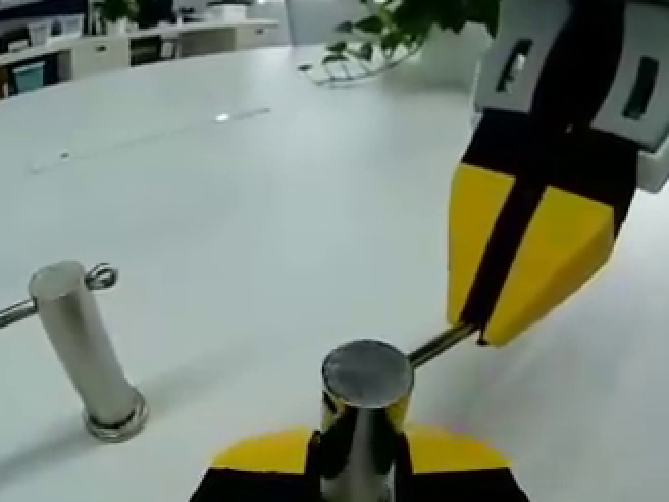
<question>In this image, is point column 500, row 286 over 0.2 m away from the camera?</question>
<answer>No.</answer>
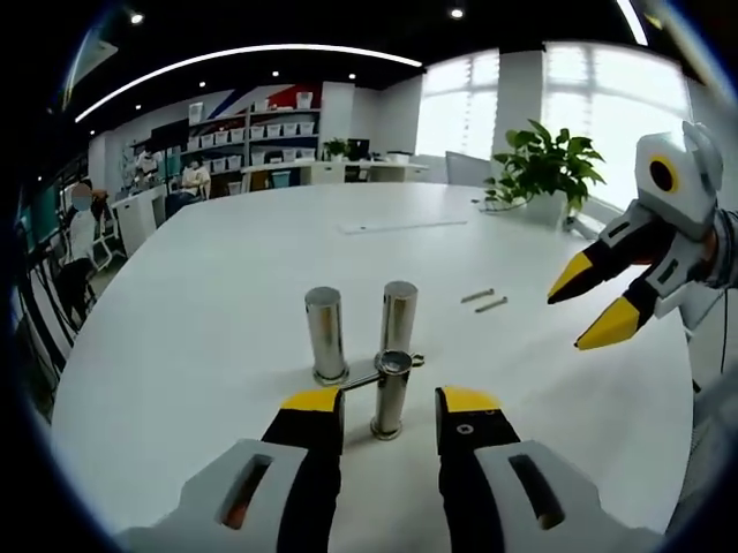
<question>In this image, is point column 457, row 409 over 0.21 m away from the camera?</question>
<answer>No.</answer>
